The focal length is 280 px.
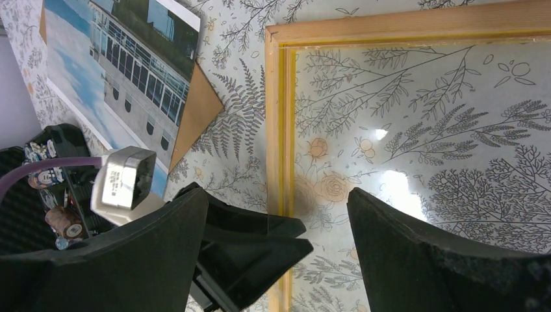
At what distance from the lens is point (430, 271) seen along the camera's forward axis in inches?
2.67

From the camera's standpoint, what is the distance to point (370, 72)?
21.4cm

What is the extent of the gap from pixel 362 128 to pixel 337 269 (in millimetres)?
146

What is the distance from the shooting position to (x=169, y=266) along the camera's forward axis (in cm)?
9.8

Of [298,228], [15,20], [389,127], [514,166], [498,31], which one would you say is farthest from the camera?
[15,20]

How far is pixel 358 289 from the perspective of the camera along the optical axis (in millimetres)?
272

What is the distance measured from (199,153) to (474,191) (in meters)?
0.29

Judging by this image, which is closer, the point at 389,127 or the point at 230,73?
the point at 389,127

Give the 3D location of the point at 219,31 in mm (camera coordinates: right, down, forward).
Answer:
(-60, -132, 289)

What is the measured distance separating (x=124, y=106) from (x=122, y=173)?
0.878 feet

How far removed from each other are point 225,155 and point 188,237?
0.22 meters

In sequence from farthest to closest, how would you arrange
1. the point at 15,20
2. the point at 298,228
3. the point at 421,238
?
1. the point at 15,20
2. the point at 298,228
3. the point at 421,238

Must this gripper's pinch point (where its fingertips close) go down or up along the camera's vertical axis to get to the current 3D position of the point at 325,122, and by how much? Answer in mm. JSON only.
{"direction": "up", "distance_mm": 50}

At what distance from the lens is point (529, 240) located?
18.3cm

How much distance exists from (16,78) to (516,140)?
39.02 inches

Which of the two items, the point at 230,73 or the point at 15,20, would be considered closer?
the point at 230,73

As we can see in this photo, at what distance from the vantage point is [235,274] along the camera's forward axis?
228 mm

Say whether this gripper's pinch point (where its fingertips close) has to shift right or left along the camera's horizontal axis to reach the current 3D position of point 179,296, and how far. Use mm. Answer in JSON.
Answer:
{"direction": "left", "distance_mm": 37}

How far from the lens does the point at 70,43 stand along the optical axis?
477mm

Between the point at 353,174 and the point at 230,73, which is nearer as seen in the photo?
the point at 353,174

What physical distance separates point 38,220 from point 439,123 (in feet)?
2.75

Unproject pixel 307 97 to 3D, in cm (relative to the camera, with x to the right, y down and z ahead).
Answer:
(2.6, -5.5, 25.1)

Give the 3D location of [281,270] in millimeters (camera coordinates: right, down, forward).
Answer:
(3, 94, 236)

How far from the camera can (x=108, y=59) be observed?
1.379 feet

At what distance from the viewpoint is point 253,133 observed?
298 millimetres

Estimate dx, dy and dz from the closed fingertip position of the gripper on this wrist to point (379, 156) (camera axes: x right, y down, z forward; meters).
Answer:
(0.083, -0.021, 0.077)

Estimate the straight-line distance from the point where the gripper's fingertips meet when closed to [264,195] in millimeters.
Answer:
165
